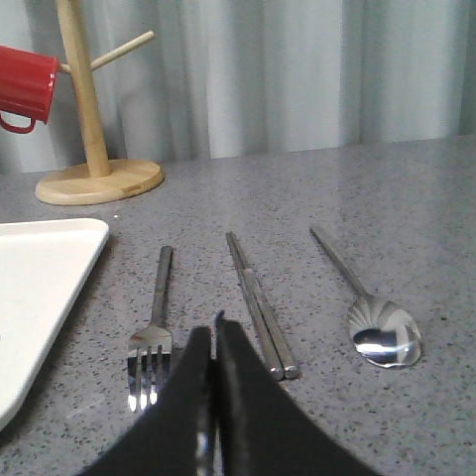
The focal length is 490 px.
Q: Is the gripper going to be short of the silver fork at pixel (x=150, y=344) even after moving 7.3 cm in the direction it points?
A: Yes
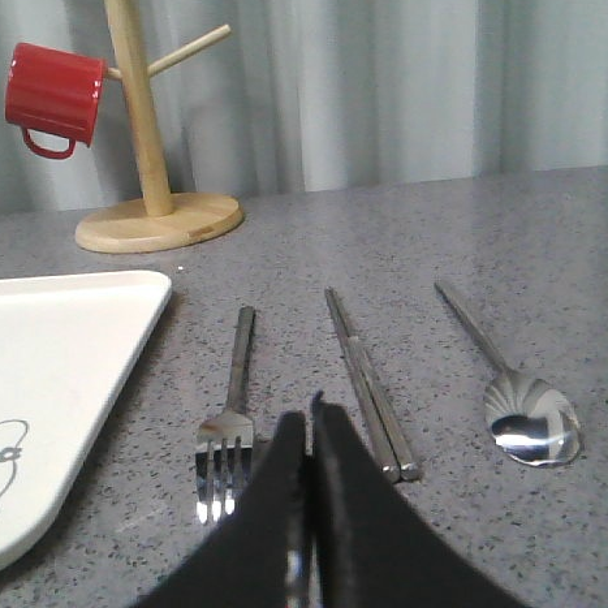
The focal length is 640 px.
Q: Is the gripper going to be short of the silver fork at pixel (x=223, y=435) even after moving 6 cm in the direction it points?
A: Yes
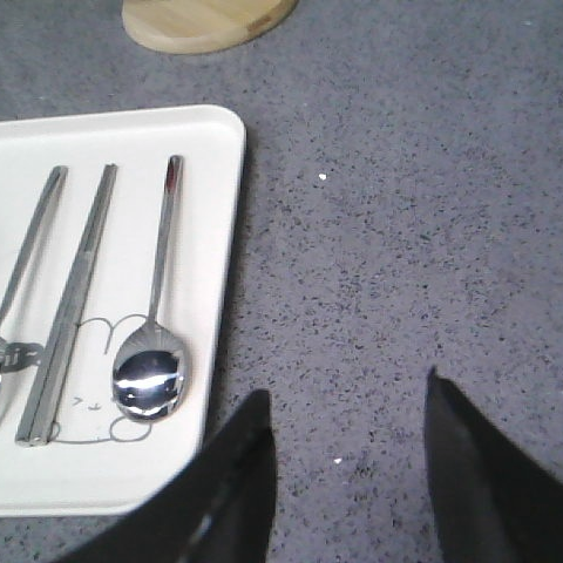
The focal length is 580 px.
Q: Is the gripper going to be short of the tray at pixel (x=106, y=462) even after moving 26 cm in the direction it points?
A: No
